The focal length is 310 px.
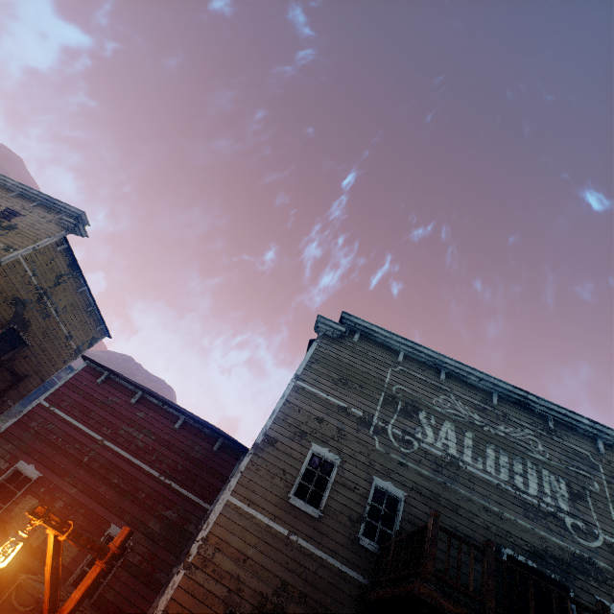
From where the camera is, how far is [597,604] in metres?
5.20

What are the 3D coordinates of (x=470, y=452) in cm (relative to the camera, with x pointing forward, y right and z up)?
(999, 532, -473)

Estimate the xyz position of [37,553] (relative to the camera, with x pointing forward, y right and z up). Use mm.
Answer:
(8844, -7752, -7089)

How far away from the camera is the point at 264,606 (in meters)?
6.73

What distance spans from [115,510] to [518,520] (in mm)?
12193

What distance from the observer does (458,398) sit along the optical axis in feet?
37.3

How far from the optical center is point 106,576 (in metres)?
9.37

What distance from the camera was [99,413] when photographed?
38.6 ft

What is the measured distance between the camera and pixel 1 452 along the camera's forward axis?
10.4 m

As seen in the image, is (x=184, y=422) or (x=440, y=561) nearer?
(x=440, y=561)

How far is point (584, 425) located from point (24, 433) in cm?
2016

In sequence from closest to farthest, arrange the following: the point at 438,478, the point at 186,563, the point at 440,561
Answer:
1. the point at 186,563
2. the point at 440,561
3. the point at 438,478

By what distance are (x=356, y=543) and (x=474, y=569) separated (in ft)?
10.1

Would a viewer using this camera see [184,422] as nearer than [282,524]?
No

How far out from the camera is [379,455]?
9453 millimetres

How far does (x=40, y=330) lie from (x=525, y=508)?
74.8 ft

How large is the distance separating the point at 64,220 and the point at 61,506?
13.6 metres

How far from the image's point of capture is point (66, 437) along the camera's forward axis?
11.0 meters

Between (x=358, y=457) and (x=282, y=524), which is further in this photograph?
(x=358, y=457)

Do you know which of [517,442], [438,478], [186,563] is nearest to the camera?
[186,563]

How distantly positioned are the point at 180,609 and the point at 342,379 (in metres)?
7.20

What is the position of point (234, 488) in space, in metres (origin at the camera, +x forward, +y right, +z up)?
(8.20, -1.94, -4.86)

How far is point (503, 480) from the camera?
375 inches
